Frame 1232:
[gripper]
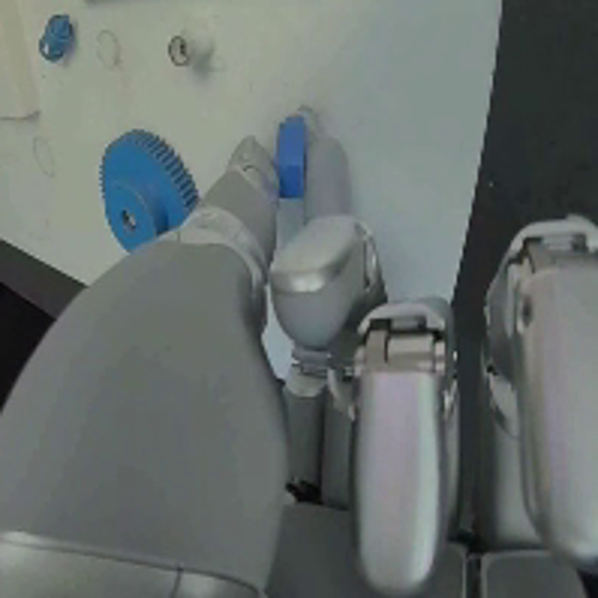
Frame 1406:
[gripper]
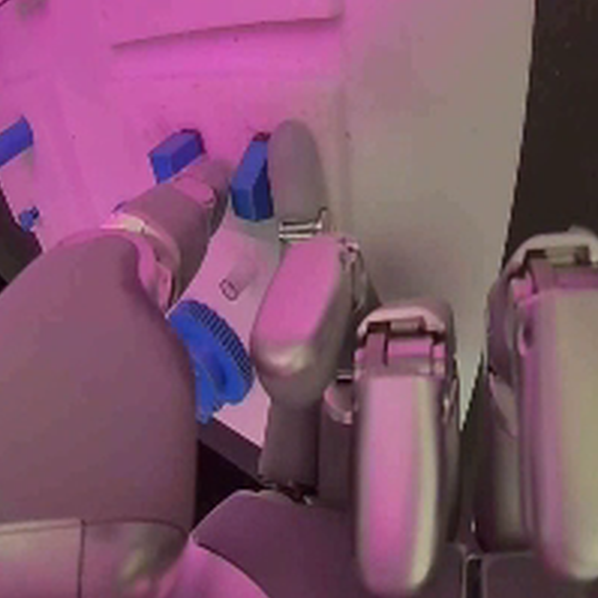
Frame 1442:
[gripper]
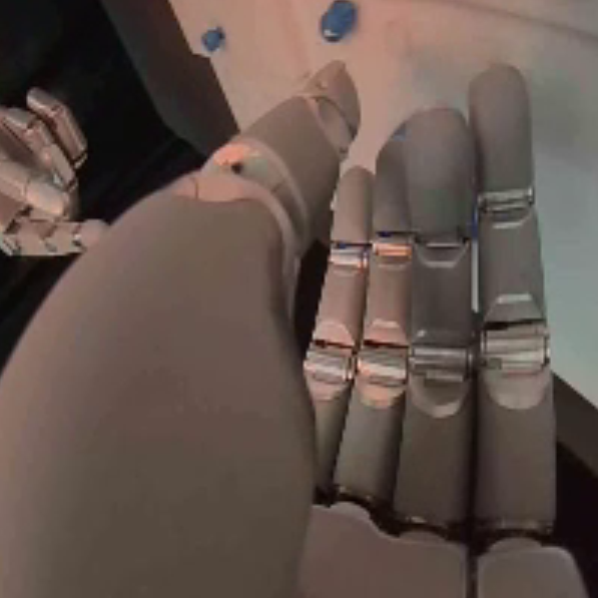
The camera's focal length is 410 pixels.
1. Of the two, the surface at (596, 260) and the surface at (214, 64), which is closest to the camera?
the surface at (596, 260)
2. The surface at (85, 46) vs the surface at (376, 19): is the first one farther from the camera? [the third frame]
yes
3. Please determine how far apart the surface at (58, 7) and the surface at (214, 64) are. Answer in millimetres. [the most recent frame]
760 mm
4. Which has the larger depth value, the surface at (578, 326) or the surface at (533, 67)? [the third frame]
the surface at (578, 326)
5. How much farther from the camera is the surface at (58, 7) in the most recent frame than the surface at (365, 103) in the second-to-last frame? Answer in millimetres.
645 mm
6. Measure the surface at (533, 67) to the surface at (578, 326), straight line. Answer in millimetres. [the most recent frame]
110 mm
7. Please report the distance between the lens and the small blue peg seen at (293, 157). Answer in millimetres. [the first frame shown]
126 mm
